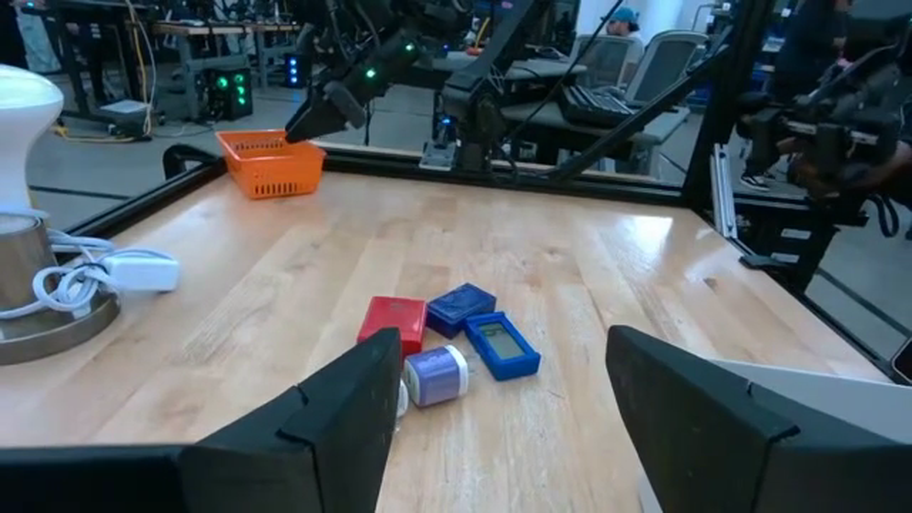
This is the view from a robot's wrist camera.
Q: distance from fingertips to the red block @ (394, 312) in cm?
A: 25 cm.
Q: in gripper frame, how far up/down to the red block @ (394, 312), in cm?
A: Down 10 cm.
